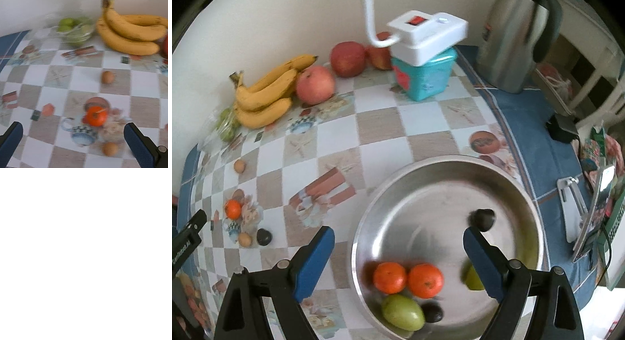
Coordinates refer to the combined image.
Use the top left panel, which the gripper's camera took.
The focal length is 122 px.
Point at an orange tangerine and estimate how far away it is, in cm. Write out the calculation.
Pixel: (96, 115)
Opposite edges: (85, 116), (107, 116)
Apparent size = 107 - 85 = 22 px
Real size ≈ 3.8 cm
Distance = focal length * real size / apparent size = 122 * 3.8 / 22 = 21.1 cm
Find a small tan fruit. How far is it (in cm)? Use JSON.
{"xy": [109, 149], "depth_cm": 17.6}
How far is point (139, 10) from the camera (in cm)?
27.7
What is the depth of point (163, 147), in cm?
6.3
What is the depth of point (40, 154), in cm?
21.5
